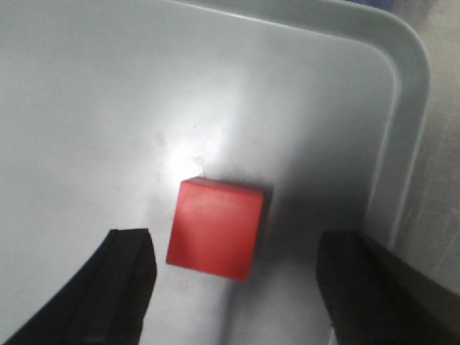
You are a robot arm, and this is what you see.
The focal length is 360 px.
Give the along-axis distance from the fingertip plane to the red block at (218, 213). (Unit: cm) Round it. 3
